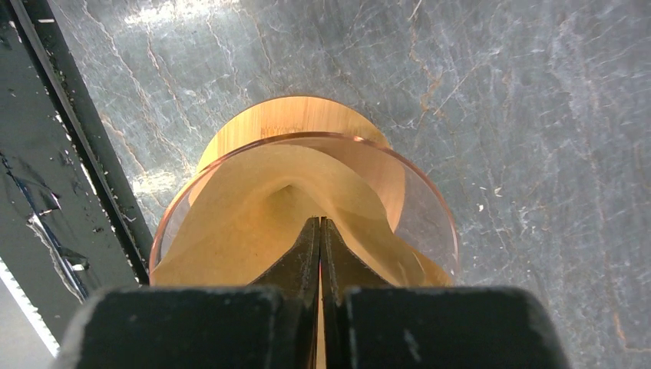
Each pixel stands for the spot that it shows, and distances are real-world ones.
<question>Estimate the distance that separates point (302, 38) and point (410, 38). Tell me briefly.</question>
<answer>Approximately 0.097m.</answer>
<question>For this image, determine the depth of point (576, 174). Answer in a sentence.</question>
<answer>It's 0.363m away.</answer>
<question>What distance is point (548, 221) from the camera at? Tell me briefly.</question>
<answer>0.381m or so.</answer>
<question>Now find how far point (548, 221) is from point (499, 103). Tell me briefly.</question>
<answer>Roughly 0.160m in a straight line.</answer>
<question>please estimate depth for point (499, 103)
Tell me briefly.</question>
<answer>Around 0.326m.</answer>
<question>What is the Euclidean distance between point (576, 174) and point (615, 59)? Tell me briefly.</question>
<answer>Roughly 0.119m in a straight line.</answer>
